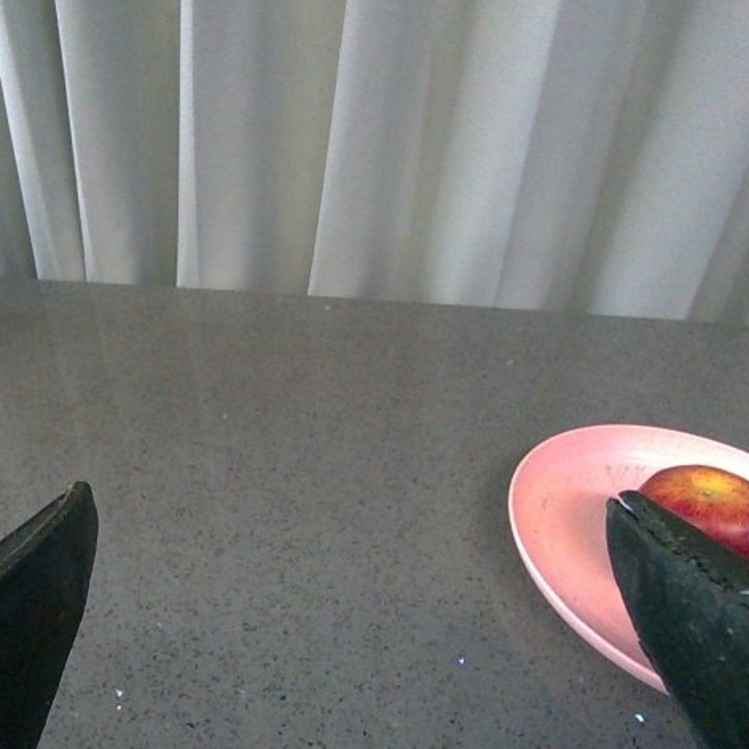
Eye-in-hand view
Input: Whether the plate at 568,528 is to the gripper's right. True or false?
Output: true
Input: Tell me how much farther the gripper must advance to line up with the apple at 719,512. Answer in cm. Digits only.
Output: 18.1
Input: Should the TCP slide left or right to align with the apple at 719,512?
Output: right
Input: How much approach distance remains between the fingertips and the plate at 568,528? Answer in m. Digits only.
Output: 0.235
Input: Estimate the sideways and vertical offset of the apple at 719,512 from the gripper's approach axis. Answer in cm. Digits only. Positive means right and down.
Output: (22.6, 16.6)
